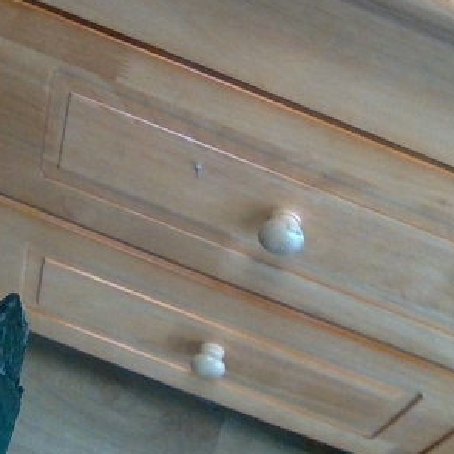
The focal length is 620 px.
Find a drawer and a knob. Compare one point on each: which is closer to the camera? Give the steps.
Drawer: pixel (102, 297), depth ≈ 44.1 cm
Knob: pixel (281, 235), depth ≈ 33.1 cm
Compare the depths: 33.1 < 44.1
Closer: knob
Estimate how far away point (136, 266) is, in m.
0.408
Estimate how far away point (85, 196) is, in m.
0.378
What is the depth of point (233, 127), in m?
0.317
